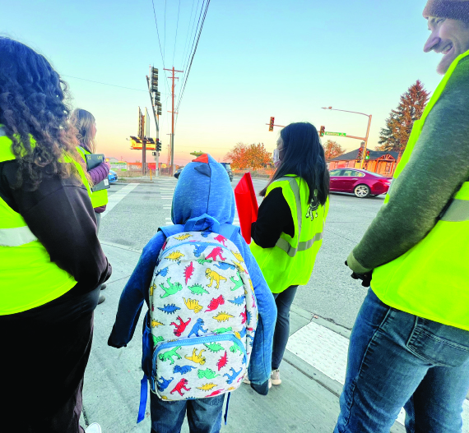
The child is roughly 37.8 cm across.
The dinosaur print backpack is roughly 23.2 cm across.
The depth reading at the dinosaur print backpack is 68.1 cm.
